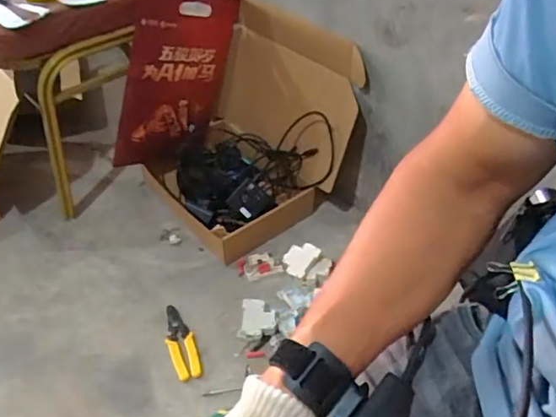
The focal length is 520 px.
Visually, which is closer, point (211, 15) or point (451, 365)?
point (451, 365)

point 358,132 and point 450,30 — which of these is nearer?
point 450,30

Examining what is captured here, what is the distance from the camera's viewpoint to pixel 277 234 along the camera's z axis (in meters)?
1.190

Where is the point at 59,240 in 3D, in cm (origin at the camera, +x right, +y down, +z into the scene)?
(-55.0, 8.2, 128.7)

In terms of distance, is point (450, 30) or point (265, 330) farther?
point (265, 330)

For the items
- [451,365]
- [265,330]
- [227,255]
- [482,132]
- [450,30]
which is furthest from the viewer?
[227,255]

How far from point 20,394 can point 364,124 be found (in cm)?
84.0

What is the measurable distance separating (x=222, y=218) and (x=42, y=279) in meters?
0.418

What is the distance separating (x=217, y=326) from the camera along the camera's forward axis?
3.424 ft

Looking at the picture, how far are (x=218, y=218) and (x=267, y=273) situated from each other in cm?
16.5

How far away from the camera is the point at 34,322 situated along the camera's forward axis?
1.063m

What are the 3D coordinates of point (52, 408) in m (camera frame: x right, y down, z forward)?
(-0.403, 0.358, 0.928)

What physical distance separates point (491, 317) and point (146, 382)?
0.709 meters

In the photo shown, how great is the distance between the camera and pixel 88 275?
114.6 centimetres

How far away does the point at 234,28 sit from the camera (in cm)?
124.7

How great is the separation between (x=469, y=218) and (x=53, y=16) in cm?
98.2

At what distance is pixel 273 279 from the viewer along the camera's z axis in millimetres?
1117

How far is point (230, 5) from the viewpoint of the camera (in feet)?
3.962

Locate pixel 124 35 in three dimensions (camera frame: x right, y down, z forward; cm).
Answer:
(-34.6, -39.0, 114.0)

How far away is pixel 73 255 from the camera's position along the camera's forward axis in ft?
3.899

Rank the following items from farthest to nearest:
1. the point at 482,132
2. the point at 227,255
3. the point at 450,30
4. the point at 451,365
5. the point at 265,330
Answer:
the point at 227,255, the point at 265,330, the point at 450,30, the point at 451,365, the point at 482,132

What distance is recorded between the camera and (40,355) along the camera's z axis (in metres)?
1.015

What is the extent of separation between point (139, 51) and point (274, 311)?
616 mm
